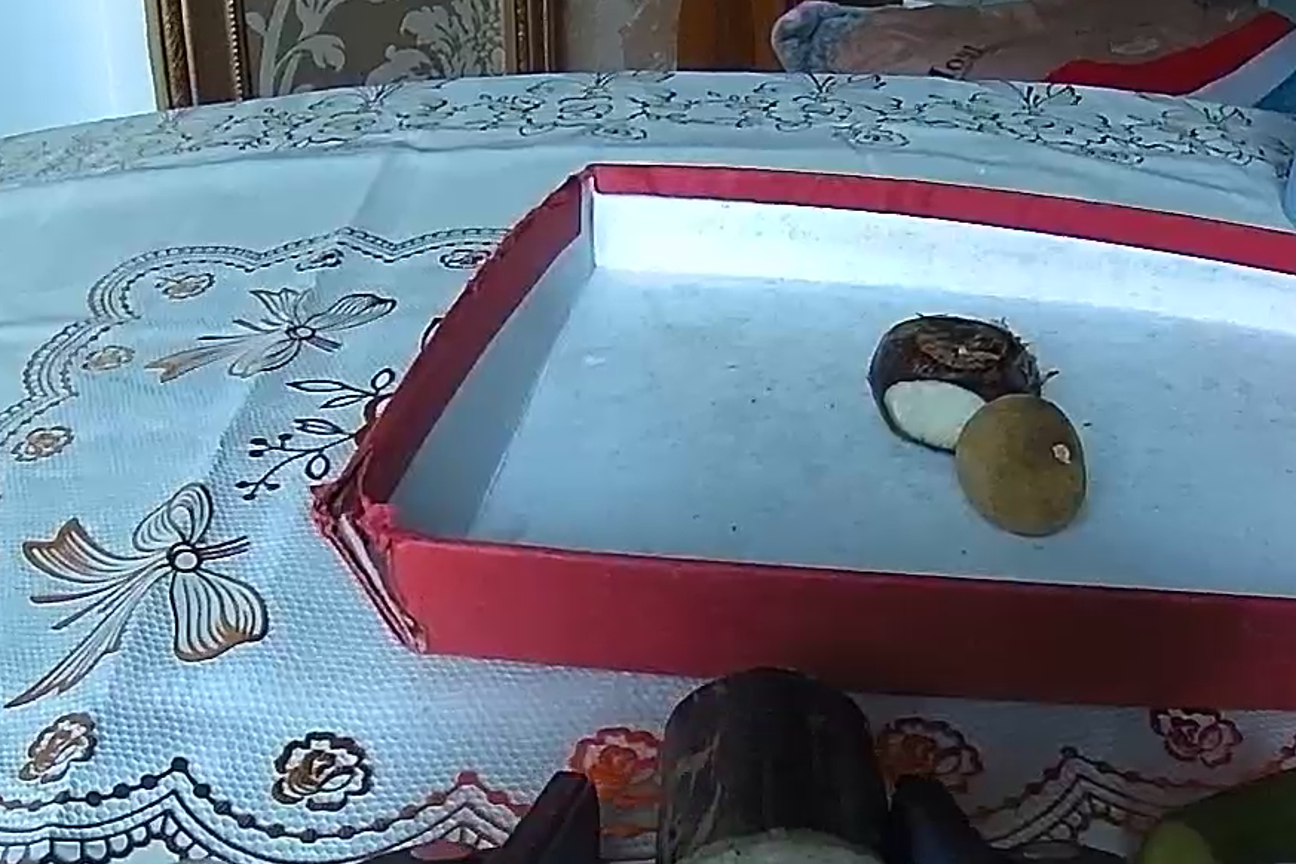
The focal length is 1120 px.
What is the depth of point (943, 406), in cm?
25.6
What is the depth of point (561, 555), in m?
0.178
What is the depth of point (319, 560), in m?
0.224
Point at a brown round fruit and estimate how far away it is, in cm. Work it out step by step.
Location: (1016, 459)
Edge pixels: (1019, 395), (1019, 533)
Size in pixels = 533 − 395 = 138 px
Real size ≈ 3.0 cm
Depth = focal length × real size / size in pixels = 1120 × 3.0 / 138 = 24.3 cm
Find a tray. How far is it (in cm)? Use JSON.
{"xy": [636, 452], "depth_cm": 26.3}
